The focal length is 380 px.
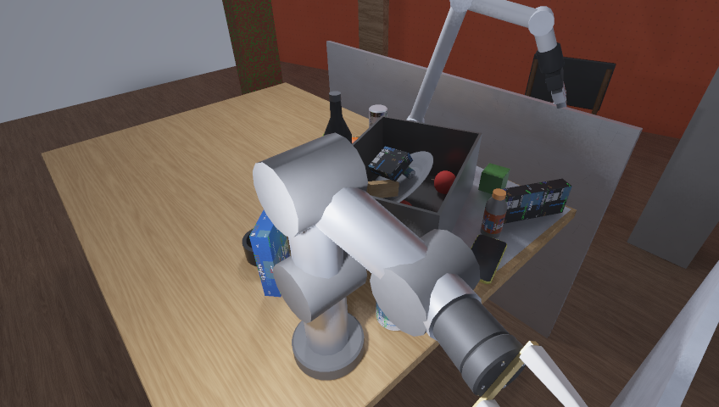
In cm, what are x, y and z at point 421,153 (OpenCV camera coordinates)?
(16.7, -13.3, 102.4)

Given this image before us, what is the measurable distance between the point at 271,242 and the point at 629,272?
202.2cm

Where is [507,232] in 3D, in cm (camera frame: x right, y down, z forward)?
(37.6, 7.4, 97.3)

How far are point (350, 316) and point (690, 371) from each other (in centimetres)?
51.5

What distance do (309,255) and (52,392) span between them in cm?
170.4

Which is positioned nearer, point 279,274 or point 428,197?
point 279,274

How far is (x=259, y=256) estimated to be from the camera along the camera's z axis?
2.480ft

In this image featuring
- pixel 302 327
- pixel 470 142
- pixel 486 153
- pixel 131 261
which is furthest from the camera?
pixel 486 153

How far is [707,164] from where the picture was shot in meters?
1.75

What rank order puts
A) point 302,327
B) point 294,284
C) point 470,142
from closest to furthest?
1. point 294,284
2. point 302,327
3. point 470,142

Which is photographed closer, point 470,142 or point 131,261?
point 131,261

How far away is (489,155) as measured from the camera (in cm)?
152.0

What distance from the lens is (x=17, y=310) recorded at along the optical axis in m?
1.89

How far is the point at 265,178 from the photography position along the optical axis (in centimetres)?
46.1

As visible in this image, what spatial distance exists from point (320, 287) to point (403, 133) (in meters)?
0.71

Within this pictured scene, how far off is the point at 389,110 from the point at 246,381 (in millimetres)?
1442

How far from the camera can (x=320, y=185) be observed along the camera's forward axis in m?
0.45

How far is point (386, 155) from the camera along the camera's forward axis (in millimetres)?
983

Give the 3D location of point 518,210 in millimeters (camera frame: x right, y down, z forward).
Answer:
(409, 19, 985)

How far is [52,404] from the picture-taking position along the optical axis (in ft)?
4.96

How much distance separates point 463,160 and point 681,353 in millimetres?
674

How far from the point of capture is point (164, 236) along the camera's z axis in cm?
99.7
